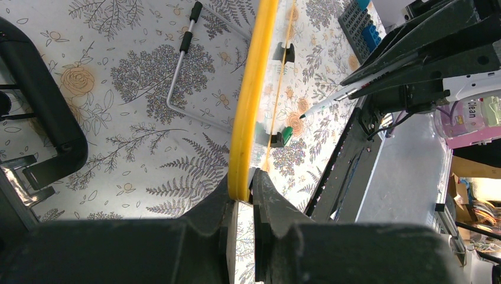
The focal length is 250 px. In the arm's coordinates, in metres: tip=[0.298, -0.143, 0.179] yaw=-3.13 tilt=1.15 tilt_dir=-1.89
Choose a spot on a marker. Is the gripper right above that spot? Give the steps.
Marker: pixel (354, 87)
Spot straight below the gripper: (158, 181)
Offset right in the picture ≈ 0.139 m
Offset up in the picture ≈ 0.094 m
Picture right, in the arm's axes = (cos(yaw), sin(yaw)) = (cos(-3.13), sin(-3.13)) = (-1.000, -0.012)
Picture up, in the arm's axes = (-sin(yaw), cos(yaw)) = (0.012, -1.000)
Move = offset right · picture right + offset up · picture up = 0.139 · (-1.000, -0.012) + 0.094 · (0.012, -1.000) = (-0.138, -0.096) m
New position = tip + move = (0.298, -0.143) + (-0.138, -0.096) = (0.160, -0.239) m
Distance to move = √((-0.138)² + (-0.096)²) = 0.168 m
Lined up (within 0.02 m)? 0.168 ≥ 0.02, so no
